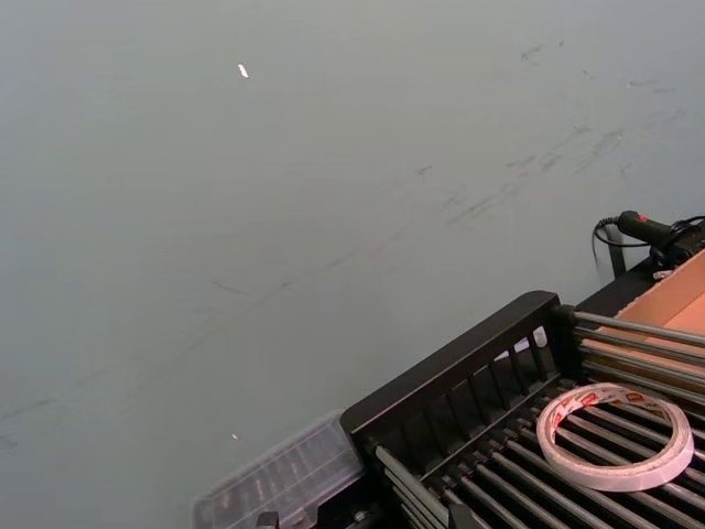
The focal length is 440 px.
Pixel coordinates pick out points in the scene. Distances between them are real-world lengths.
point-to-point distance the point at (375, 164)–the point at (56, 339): 34.8 cm
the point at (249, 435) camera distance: 48.6 cm
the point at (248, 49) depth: 37.4 cm
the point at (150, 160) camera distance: 38.3 cm
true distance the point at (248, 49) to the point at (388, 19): 13.2 cm
